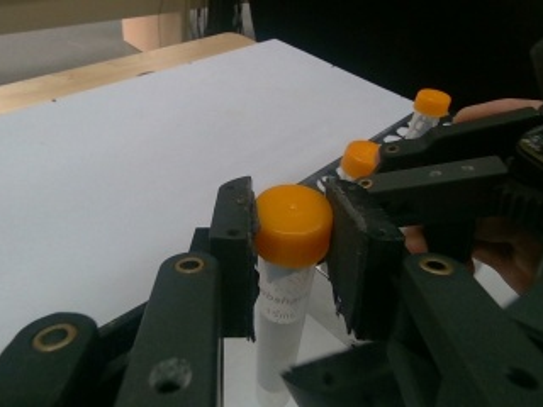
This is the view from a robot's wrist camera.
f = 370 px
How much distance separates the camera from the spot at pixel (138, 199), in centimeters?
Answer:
31.1 centimeters
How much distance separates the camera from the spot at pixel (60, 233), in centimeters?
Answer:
27.1 centimeters
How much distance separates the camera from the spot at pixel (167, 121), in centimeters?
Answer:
40.4 centimeters
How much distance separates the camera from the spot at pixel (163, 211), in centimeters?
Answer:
30.7 centimeters
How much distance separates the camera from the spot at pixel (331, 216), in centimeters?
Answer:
10.4 centimeters
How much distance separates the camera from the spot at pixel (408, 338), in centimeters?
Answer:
7.5 centimeters
